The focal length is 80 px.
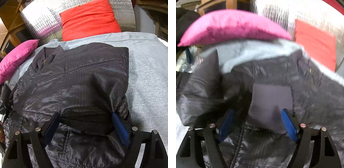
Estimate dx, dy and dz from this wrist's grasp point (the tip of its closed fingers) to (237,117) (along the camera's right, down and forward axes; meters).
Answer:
(-0.033, 0.019, 0.001)

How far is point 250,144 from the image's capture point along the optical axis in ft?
0.327

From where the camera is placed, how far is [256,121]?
13.1 centimetres

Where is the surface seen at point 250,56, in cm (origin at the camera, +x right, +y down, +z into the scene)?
(-3.4, -10.1, 27.5)

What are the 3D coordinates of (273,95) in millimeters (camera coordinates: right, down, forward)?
(30, 26, 172)

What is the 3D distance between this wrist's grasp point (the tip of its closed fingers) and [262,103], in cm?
3.1

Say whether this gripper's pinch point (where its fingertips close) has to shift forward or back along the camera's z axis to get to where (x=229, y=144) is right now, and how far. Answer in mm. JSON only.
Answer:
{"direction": "back", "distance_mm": 35}

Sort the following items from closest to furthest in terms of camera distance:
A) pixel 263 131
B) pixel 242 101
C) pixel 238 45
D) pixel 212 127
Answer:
pixel 212 127
pixel 263 131
pixel 242 101
pixel 238 45

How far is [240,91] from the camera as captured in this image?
16.5 centimetres

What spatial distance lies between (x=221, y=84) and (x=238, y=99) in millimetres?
51

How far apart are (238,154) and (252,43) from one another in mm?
335

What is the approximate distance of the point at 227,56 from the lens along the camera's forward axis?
0.933ft

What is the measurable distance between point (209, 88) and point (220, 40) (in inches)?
8.31

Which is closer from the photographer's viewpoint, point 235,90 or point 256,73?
point 235,90

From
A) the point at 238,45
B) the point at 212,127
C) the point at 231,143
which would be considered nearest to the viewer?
the point at 212,127

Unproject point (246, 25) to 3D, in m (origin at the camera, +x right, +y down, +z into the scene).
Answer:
(-0.039, -0.184, 0.196)

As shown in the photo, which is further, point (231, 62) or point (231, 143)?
point (231, 62)

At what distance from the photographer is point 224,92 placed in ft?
0.475

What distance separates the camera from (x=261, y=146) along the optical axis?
0.099 meters

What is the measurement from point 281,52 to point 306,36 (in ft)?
1.515

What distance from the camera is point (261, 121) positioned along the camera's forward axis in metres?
0.132

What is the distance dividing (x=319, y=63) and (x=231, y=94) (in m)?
0.527

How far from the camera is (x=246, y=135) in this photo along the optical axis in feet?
0.363

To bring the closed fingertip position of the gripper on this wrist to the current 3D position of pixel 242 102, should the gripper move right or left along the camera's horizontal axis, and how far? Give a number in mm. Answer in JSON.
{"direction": "left", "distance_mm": 29}

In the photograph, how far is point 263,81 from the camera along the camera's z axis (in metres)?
0.196

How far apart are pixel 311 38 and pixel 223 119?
74.9cm

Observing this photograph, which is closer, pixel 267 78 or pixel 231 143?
pixel 231 143
